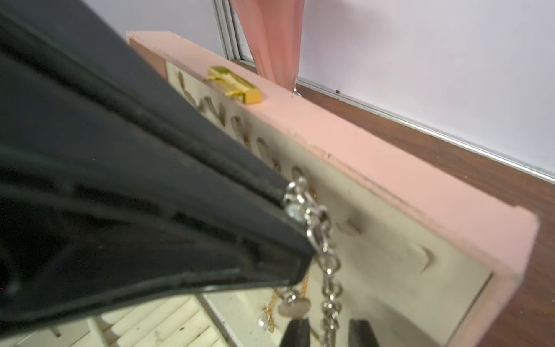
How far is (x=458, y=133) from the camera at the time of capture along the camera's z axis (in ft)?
1.487

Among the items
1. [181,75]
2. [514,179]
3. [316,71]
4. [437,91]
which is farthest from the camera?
[316,71]

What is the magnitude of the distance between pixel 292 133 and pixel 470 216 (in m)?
0.057

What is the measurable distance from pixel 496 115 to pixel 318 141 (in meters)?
0.456

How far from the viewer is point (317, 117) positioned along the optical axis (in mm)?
102

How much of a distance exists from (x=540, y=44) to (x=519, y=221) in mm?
415

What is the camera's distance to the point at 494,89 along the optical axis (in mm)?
381

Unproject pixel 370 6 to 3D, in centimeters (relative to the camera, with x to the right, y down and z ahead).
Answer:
(16.3, -26.9, 46.0)

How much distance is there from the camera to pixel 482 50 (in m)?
0.369

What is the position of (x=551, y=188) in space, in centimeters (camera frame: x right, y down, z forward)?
(41.1, 2.1, 36.7)

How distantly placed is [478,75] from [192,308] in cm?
46.9

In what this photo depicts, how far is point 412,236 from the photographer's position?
70 mm

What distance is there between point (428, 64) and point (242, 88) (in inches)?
17.23

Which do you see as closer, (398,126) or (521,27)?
(521,27)

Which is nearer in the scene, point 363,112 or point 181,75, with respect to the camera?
point 181,75

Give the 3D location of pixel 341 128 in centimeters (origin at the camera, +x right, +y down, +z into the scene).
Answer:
(2.3, -1.5, 9.7)

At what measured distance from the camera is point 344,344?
0.394 ft

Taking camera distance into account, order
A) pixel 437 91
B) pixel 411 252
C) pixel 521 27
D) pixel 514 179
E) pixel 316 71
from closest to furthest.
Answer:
pixel 411 252
pixel 521 27
pixel 514 179
pixel 437 91
pixel 316 71

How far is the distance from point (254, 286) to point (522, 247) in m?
0.066

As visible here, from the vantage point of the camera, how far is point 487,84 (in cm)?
38.5

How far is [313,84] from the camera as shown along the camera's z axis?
25.35 inches

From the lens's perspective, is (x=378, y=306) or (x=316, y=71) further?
(x=316, y=71)

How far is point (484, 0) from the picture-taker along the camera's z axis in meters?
0.342
